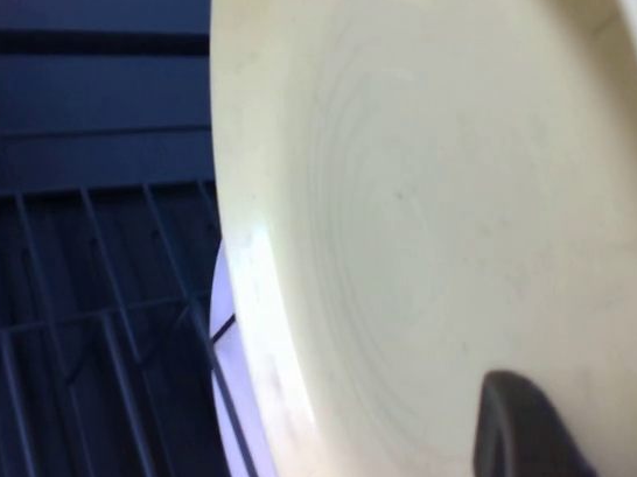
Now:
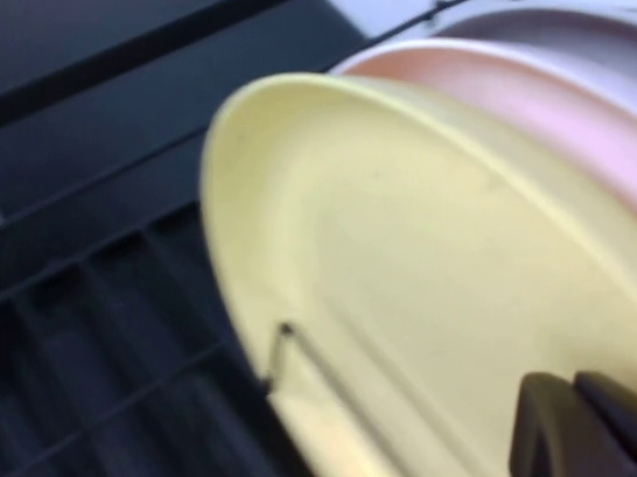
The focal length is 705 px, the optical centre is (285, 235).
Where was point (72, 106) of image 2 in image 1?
[52, 57]
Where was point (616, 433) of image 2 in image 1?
on the gripper
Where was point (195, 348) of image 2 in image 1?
[89, 300]
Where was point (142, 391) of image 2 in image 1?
[28, 320]
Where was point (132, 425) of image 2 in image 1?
[8, 345]
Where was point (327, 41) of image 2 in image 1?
hidden
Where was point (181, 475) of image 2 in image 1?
[37, 403]
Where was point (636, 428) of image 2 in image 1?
on the gripper
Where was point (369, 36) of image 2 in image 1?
hidden
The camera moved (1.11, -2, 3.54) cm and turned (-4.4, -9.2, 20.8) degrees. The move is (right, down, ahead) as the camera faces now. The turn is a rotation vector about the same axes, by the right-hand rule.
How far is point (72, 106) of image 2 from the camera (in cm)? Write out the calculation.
Same point in image 1: (52, 57)
Lens distortion: small
Without the rotation = (52, 57) rotated by (4.4, 9.2, -20.8) degrees = (112, 81)
Disparity in x = 112 - 72 = 40 px
Pixels from centre = 112 - 285 = -173 px
Depth = (focal length × move right - pixels from centre × move ahead) / disparity = (705 × 1.11 - (-173) × 3.54) / 40 = (782.55 - (-612.42)) / 40 = 1394.97 / 40 = 34.9 cm
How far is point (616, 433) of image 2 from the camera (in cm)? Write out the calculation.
Same point in image 1: it moves with the camera, so can't triangulate
Depth ≈ 9.4 cm
